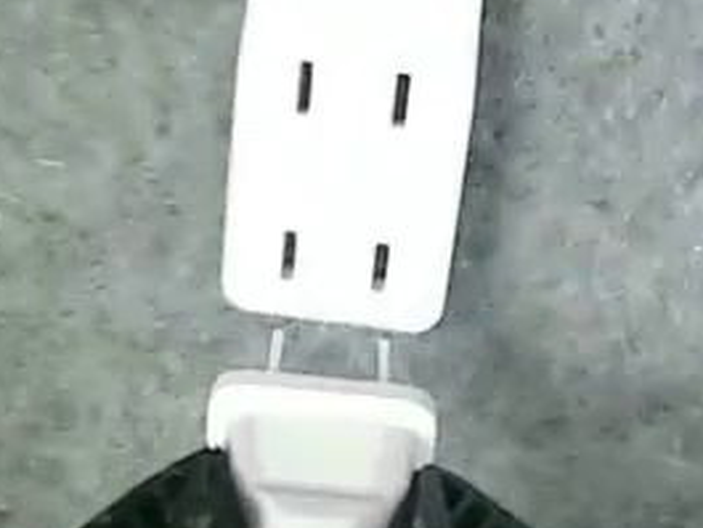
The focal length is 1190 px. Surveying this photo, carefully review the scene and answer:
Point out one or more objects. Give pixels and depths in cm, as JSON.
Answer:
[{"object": "plug", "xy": [319, 473], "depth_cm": 13.0}, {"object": "white socket block", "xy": [354, 126], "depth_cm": 14.8}]

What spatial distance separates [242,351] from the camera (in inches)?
7.49

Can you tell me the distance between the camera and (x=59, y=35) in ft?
0.563

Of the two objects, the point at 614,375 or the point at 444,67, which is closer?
the point at 444,67

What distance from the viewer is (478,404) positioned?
18.9 cm

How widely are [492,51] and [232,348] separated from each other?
6.3 centimetres

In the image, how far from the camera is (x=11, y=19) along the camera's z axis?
0.171m

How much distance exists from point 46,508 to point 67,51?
8.2 centimetres

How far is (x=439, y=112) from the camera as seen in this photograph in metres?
0.147

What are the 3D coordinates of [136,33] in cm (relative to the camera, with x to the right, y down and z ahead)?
(-3.0, -3.2, 17.0)

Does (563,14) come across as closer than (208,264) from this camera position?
Yes

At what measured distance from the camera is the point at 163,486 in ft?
0.409

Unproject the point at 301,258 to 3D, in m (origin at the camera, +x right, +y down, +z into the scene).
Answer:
(-0.006, -0.001, 0.154)

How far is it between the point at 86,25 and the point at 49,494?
0.084 m

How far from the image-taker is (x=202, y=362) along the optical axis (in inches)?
7.57

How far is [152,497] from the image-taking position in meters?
0.122

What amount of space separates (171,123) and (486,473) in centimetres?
7.6

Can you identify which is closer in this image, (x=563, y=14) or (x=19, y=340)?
(x=563, y=14)
